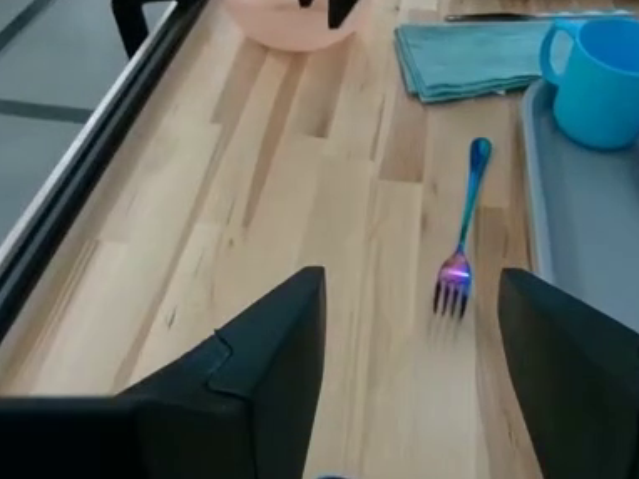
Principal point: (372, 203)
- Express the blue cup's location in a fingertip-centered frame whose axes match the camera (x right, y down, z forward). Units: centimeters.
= (17.9, -12.4, 32.3)
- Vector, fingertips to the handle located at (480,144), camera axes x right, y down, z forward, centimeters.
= (9.0, -7.2, 39.0)
